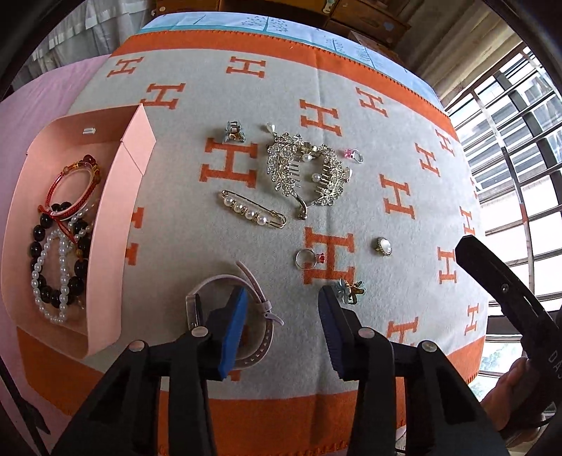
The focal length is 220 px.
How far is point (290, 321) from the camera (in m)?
0.15
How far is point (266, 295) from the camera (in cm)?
15.2
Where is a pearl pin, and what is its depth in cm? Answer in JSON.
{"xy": [251, 209], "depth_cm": 16.3}
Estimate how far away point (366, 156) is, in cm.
20.6
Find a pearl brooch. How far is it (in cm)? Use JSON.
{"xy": [384, 246], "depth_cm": 18.0}
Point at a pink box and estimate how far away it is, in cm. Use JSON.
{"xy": [105, 225], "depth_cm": 10.1}
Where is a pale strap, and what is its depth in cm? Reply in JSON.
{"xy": [253, 291], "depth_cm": 14.5}
